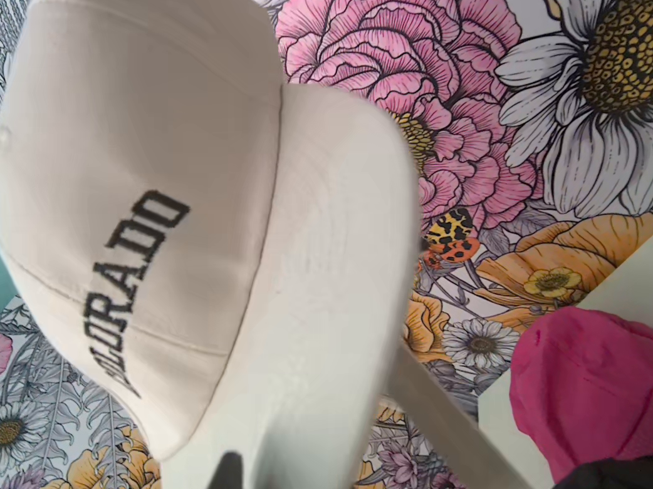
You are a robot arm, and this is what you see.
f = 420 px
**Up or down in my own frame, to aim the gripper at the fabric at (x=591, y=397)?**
down

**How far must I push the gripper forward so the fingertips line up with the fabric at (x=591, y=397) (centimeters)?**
23.1 cm

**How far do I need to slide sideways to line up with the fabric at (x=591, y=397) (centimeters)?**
29.9 cm right

